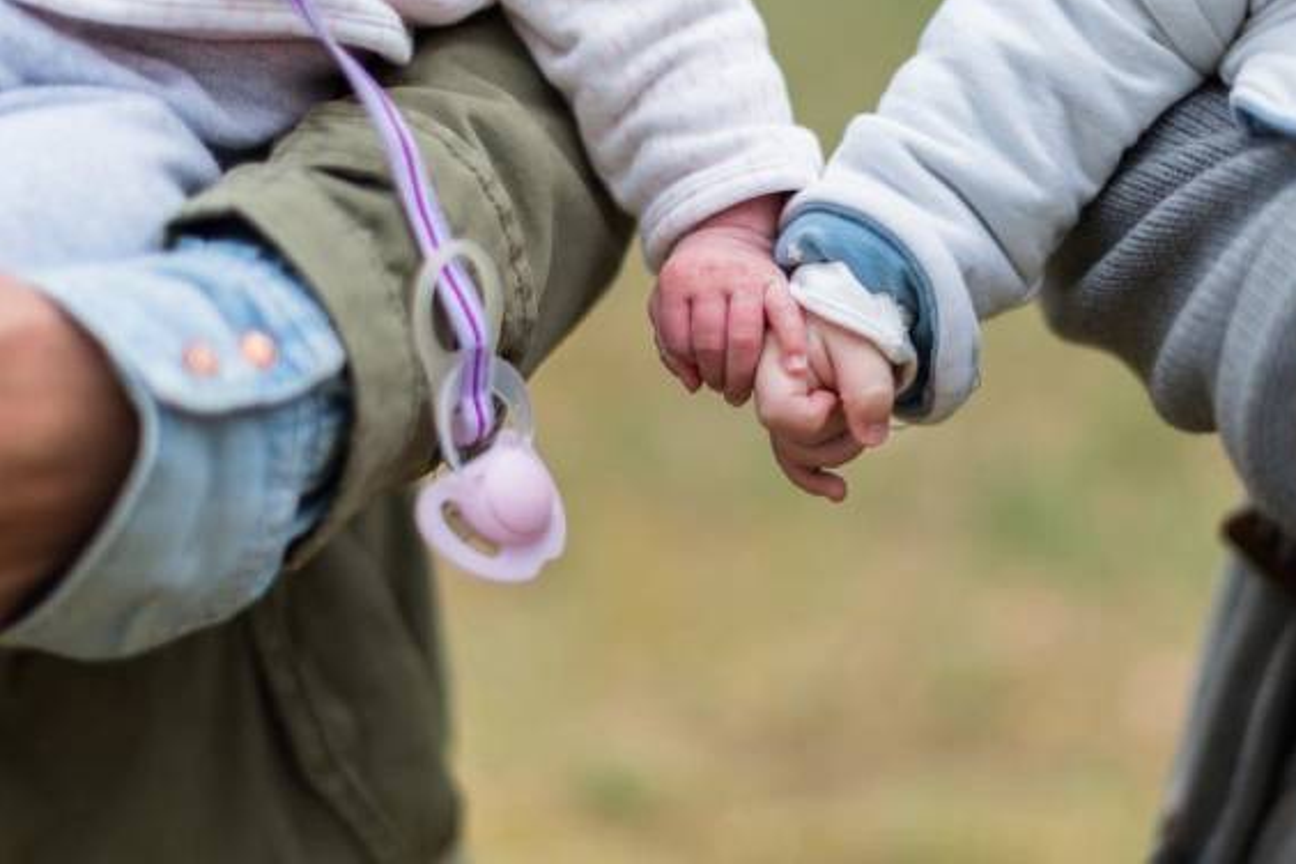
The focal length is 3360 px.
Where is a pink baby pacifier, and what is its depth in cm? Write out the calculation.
Pixel: (499, 476)
Endpoints: (442, 251), (511, 580)
Span in the image = √((511 - 442)² + (580 - 251)²) = 336 px
Actual span ≈ 9.1 cm
Distance from the camera = focal length × actual span / span in the image = 3360 × 9.1 / 336 = 91.0 cm
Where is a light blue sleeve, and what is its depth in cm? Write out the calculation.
Pixel: (196, 444)
Endpoints: (136, 651), (251, 247)
Span in the image = √((251 - 136)² + (651 - 247)²) = 420 px
Actual span ≈ 10.4 cm
Distance from the camera = focal length × actual span / span in the image = 3360 × 10.4 / 420 = 83.2 cm
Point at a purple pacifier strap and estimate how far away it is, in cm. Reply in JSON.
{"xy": [405, 184], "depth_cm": 90.5}
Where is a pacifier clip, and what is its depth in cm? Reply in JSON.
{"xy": [467, 373], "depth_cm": 90.5}
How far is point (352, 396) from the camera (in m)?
0.860
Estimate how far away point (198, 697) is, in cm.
110.6
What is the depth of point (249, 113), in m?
0.999
